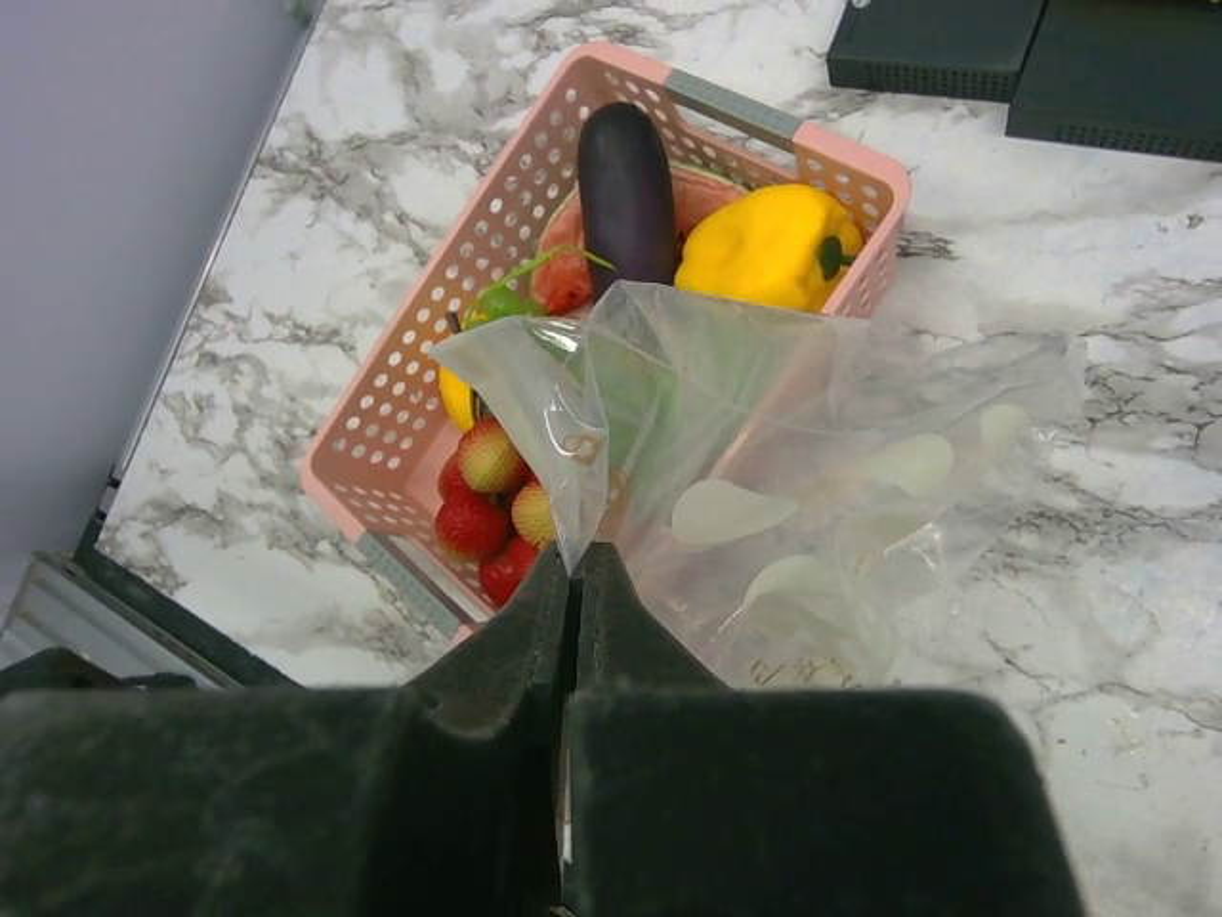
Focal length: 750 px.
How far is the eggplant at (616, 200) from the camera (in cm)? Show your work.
Actual size ≈ 4.9 cm
Edges: (580, 205), (673, 194)
Size in pixels = √((673 - 580)² + (205 - 194)²) = 94 px
Depth = focal length · actual size / size in pixels = 750 · 4.9 / 94 = 39.1 cm
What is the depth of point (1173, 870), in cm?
30.8
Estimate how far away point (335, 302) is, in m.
0.553
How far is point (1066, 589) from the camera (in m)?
0.341
